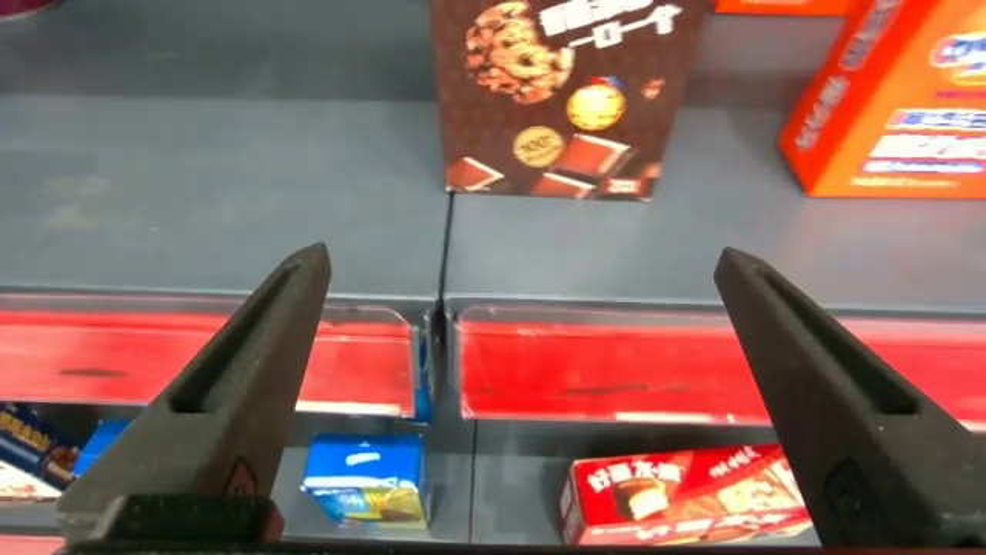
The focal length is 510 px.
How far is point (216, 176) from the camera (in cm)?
24.2
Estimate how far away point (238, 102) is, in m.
0.28
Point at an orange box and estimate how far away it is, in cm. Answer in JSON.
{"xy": [894, 93], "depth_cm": 19.5}
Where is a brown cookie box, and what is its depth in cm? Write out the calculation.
Position in the image: (555, 93)
Edge pixels: (439, 100), (680, 100)
Apparent size = 680 - 439 = 241 px
True size ≈ 9.3 cm
Distance from the camera = focal length × true size / apparent size = 510 × 9.3 / 241 = 19.7 cm
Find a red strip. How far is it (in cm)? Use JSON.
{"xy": [617, 370], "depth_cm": 19.5}
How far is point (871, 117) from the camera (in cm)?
20.3
